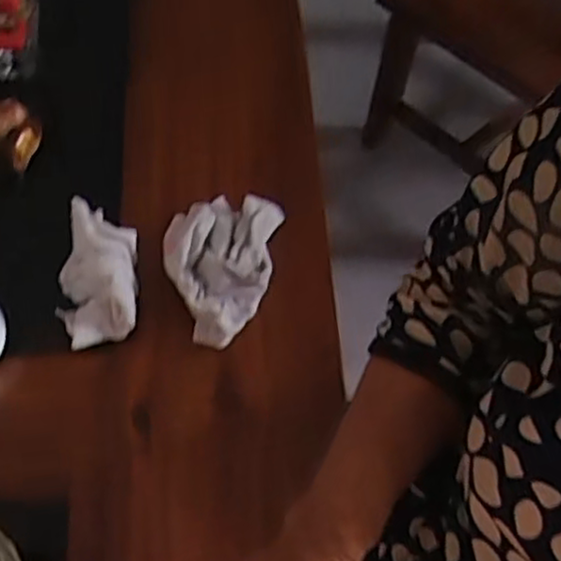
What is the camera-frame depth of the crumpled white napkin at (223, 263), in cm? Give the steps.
Edges: (222, 194), (221, 350)
True size across the view ≈ 13.2 cm
Size in the image = sqrt((222 - 221)^2 + (350 - 194)^2) = 156 px
Focal length ≈ 710 px
Depth = focal length * true size / size in the image = 710 * 13.2 / 156 = 60.1 cm
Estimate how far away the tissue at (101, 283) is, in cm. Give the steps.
Edges: (83, 198), (75, 351)
True size across the view ≈ 12.8 cm
Size in the image = sqrt((83 - 75)^2 + (351 - 198)^2) = 153 px
Depth = focal length * true size / size in the image = 710 * 12.8 / 153 = 59.4 cm
